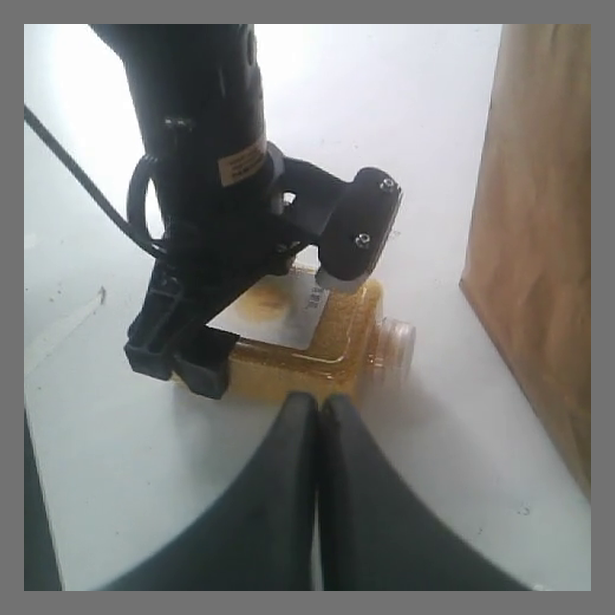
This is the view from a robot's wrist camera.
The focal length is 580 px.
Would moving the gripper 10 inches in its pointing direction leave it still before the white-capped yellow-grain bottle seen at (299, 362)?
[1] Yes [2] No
[2] No
